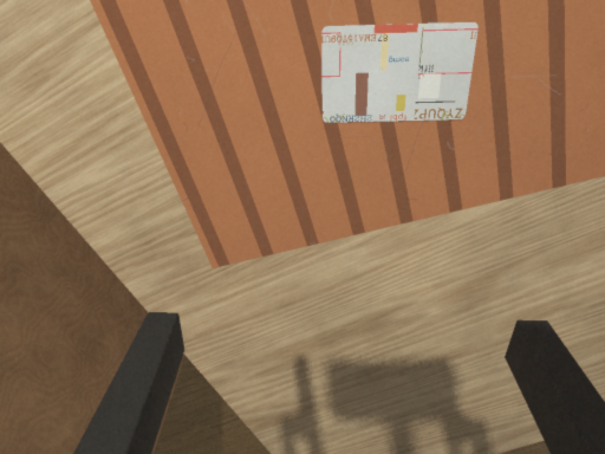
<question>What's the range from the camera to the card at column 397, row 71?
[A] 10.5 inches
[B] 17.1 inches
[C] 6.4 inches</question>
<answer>[A] 10.5 inches</answer>
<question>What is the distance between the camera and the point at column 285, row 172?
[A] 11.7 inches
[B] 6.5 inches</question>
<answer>[A] 11.7 inches</answer>
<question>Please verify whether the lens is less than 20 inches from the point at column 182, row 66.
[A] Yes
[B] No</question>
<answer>[A] Yes</answer>
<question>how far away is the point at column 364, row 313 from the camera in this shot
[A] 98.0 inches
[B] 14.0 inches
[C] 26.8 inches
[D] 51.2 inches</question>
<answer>[B] 14.0 inches</answer>
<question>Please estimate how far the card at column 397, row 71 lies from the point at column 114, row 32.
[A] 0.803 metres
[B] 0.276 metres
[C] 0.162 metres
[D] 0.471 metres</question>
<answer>[C] 0.162 metres</answer>
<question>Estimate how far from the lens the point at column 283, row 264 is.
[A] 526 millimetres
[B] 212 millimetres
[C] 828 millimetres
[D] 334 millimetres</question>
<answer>[D] 334 millimetres</answer>
